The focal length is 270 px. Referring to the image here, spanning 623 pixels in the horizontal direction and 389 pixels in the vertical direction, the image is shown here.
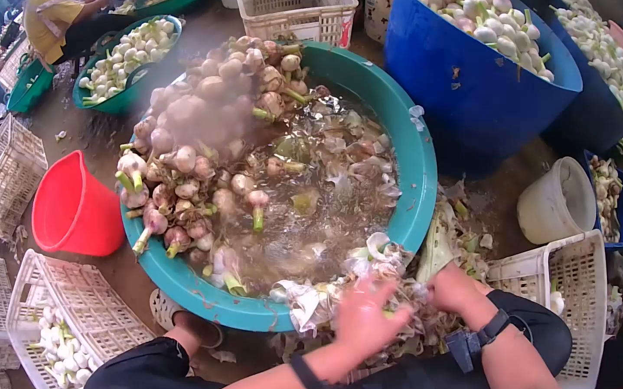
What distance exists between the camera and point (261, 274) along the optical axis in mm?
552

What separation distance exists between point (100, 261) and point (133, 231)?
1.240 feet

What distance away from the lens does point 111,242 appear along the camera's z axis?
601 millimetres

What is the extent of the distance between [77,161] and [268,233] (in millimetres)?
564

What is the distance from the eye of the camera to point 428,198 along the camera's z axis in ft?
1.753

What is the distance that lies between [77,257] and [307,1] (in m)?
1.493

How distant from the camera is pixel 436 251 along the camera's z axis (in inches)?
22.70

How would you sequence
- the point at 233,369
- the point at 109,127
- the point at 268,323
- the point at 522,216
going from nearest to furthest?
1. the point at 268,323
2. the point at 233,369
3. the point at 522,216
4. the point at 109,127

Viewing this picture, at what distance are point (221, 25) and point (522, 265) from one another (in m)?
1.460

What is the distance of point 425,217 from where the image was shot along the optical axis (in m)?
0.520

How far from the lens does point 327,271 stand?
55.7cm

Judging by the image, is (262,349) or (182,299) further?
(262,349)

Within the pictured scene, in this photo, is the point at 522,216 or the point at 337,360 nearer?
the point at 337,360

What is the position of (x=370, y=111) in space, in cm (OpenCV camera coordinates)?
(16.8, -23.2, 71.5)

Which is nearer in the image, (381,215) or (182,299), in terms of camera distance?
(182,299)

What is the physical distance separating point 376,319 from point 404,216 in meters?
0.290

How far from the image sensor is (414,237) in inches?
19.76

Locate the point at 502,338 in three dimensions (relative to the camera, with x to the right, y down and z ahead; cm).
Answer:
(26.8, 19.3, 25.6)

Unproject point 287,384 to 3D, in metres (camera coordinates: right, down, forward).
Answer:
(-0.025, 0.221, 0.253)

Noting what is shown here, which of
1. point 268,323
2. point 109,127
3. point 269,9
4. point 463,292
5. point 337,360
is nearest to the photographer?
point 337,360

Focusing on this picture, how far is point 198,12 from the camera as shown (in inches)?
44.41

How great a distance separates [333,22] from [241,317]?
860mm

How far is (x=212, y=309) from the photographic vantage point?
445 millimetres
